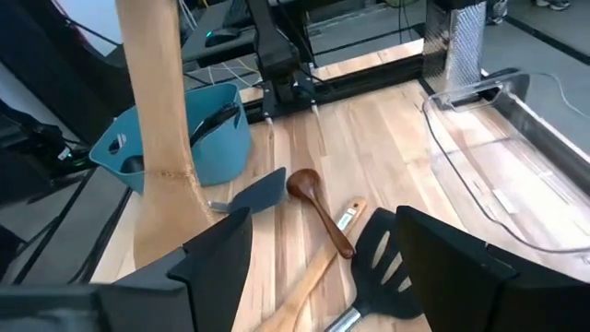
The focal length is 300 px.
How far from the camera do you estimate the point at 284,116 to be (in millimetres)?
693

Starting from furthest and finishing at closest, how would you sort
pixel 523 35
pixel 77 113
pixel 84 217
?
pixel 77 113 → pixel 523 35 → pixel 84 217

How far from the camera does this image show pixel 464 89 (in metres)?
0.54

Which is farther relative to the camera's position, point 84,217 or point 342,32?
point 342,32

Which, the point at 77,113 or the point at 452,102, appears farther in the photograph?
the point at 77,113

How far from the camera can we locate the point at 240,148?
561mm

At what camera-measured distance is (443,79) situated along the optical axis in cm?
54.4

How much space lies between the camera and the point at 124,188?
64.6 cm

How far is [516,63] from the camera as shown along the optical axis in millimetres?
2125

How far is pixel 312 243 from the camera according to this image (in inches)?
16.85

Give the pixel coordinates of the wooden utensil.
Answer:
(152, 138)

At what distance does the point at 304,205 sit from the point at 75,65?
52.5cm

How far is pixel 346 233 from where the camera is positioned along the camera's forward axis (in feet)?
1.37

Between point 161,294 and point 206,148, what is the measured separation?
1.559ft

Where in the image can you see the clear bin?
[516,175]

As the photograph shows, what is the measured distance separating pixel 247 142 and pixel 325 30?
3295 millimetres

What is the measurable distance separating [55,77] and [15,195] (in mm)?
989

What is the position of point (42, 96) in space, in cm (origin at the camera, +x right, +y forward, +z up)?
(-202.7, 232.2, 54.5)

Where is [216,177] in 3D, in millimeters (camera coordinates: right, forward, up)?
(-156, 554, -22)
